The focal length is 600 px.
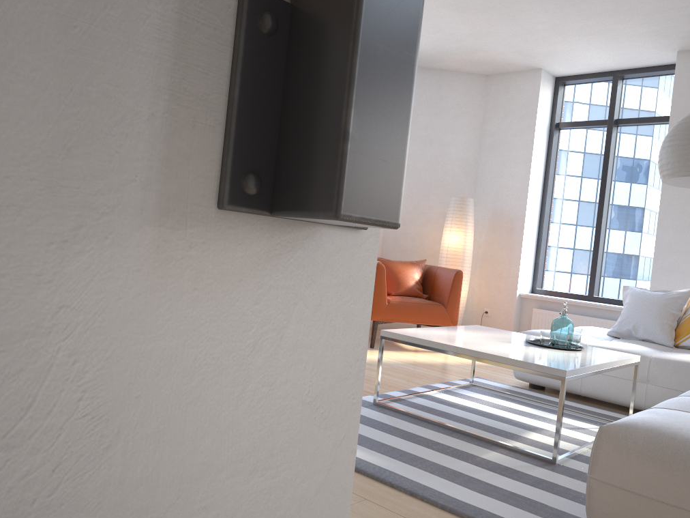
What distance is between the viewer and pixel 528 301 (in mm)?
6529

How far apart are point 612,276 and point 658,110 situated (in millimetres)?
1720

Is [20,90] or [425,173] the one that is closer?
[20,90]

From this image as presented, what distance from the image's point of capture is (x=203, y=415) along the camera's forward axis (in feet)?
1.06

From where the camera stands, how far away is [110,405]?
284mm

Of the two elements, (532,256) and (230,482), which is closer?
(230,482)

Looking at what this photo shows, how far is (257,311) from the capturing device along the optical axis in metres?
0.34

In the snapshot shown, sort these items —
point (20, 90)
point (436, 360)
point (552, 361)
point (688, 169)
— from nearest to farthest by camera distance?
point (20, 90), point (552, 361), point (688, 169), point (436, 360)

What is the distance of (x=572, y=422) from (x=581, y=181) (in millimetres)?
3700

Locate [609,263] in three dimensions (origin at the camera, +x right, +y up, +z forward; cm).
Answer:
(276, -4, 629)

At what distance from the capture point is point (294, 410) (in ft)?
1.22

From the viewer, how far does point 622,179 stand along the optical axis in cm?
625

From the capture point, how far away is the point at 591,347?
12.1 ft

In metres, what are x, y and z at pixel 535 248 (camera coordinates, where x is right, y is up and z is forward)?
(2.11, 0.11, 6.69)

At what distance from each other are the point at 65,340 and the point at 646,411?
2.34 meters

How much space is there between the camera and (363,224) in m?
0.33

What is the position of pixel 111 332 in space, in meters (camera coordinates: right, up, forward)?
(-0.11, -0.03, 0.28)

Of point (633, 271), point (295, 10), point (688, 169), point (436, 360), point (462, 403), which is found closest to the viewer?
point (295, 10)

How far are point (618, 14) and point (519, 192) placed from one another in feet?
6.82

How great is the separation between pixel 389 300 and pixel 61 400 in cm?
532

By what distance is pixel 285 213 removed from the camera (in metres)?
0.33

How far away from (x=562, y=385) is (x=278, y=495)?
104 inches
